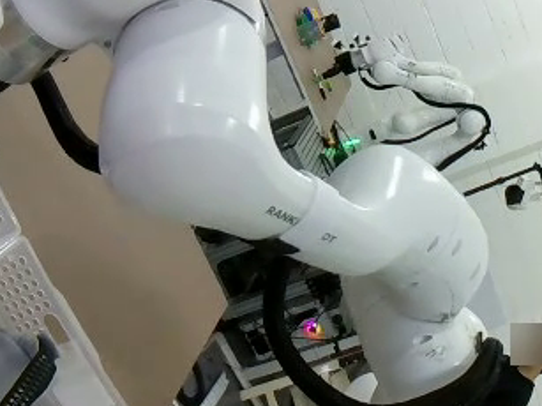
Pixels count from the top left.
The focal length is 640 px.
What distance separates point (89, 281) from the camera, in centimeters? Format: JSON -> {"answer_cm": 77.3}
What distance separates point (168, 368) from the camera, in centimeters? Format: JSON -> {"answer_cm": 86.6}
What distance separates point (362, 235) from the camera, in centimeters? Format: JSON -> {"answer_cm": 44.7}
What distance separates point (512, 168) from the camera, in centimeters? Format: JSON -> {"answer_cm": 409.7}
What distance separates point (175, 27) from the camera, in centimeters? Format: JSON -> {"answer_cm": 35.1}
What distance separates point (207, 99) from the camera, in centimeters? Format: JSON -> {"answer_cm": 33.8}
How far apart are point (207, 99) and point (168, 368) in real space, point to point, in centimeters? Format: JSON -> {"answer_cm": 60.8}
